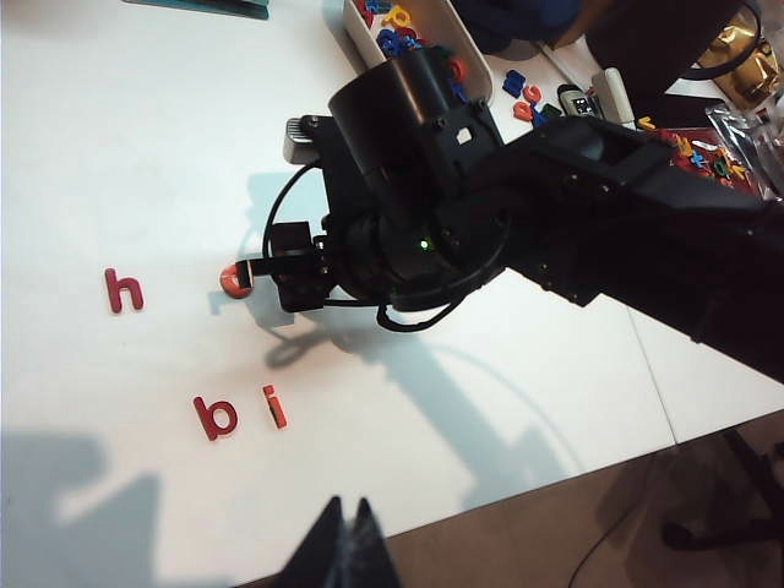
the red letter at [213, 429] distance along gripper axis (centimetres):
22.9
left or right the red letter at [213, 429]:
left
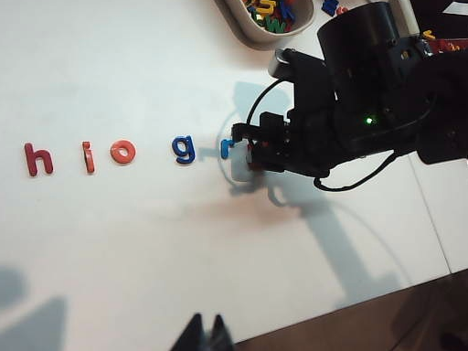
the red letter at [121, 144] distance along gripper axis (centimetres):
32.3
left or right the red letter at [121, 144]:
left
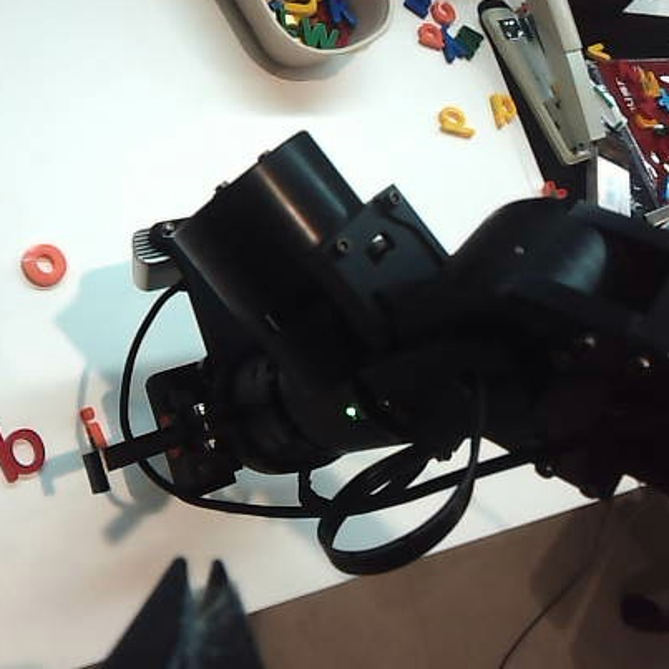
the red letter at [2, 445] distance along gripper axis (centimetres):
23.6
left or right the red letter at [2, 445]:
left
